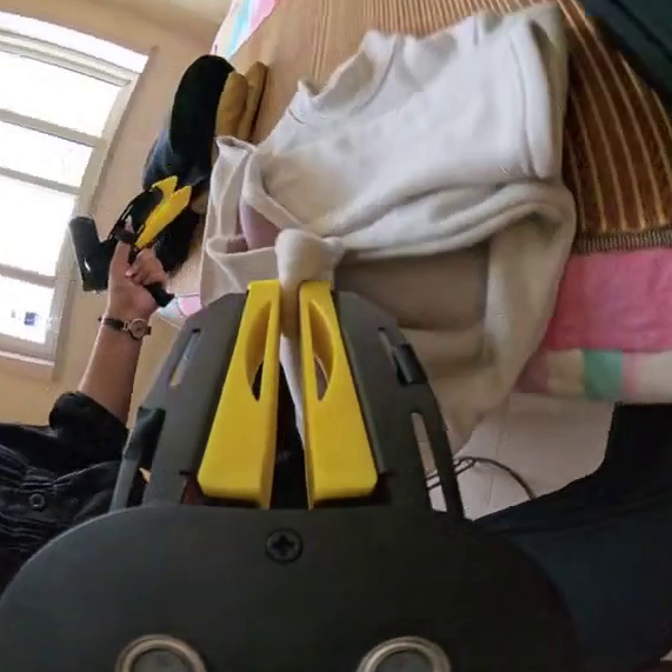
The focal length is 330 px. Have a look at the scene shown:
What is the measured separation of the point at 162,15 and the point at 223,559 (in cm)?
237.1

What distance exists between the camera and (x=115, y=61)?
1210 millimetres

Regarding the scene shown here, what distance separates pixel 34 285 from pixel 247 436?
1.986 metres

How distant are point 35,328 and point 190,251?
4.419 ft

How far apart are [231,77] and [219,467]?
0.823 m

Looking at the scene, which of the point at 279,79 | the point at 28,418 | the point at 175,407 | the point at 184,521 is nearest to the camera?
the point at 184,521

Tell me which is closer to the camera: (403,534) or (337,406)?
(403,534)

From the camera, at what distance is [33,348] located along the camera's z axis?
127.2cm

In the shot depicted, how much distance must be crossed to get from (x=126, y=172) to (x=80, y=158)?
12.52 inches

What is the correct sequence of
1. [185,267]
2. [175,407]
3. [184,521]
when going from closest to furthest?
[184,521] < [175,407] < [185,267]

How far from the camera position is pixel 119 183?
140.5 centimetres

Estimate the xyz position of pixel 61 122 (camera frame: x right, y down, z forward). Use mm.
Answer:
(-1525, -1173, 1170)

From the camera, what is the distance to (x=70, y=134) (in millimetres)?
1212

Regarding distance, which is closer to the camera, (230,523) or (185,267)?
(230,523)

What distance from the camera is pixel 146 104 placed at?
4.429 feet

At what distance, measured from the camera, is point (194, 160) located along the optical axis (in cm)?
59.1

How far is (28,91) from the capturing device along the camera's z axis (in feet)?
3.193

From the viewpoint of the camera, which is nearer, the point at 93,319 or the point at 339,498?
the point at 339,498

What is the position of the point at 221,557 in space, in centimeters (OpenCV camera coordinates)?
(-1.7, 3.7, 4.5)

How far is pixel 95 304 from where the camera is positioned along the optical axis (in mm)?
1499

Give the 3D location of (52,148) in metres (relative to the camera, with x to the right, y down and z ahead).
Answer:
(-1.546, -1.000, 1.172)

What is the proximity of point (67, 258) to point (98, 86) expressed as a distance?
109.4cm

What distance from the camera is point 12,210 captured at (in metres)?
1.093
